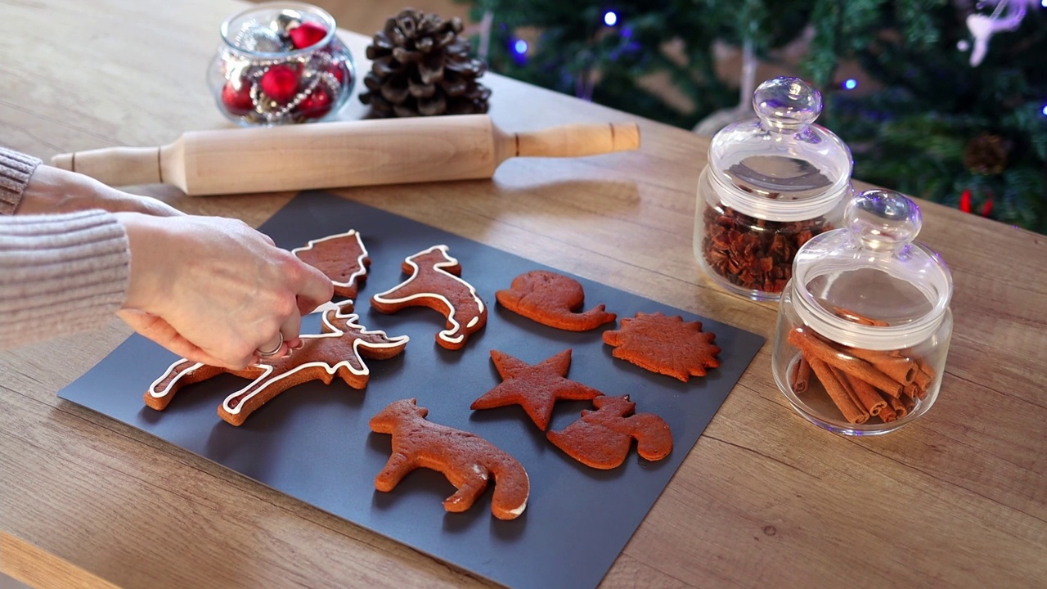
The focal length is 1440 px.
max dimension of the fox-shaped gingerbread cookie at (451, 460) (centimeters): 10.0
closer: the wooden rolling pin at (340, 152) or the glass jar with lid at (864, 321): glass jar with lid
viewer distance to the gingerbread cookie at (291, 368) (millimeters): 884
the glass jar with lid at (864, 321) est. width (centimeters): 10.1
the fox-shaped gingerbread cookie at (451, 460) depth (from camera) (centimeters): 83.1
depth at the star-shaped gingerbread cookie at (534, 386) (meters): 0.878
